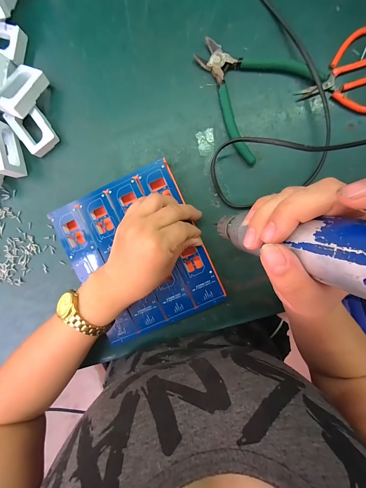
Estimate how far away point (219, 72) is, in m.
0.27
